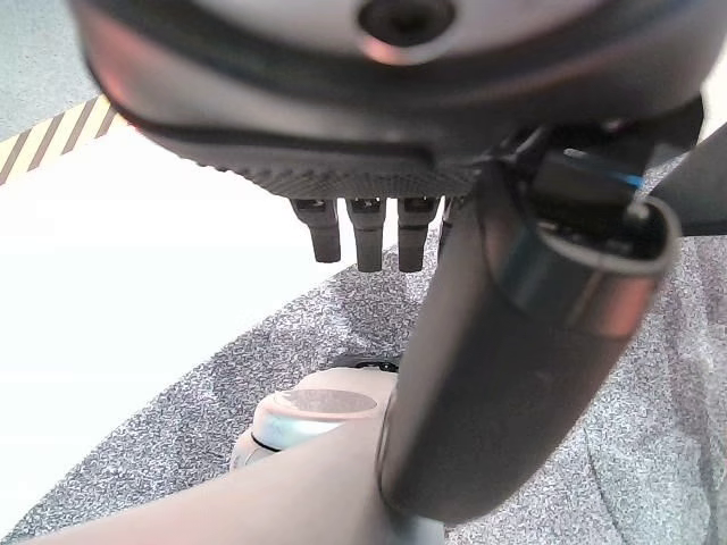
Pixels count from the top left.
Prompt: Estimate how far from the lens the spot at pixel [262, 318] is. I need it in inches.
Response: 20.1

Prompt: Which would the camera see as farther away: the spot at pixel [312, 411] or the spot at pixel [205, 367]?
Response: spot at pixel [205, 367]

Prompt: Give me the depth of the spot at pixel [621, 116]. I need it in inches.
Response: 1.9

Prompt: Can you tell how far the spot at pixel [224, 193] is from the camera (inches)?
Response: 21.5

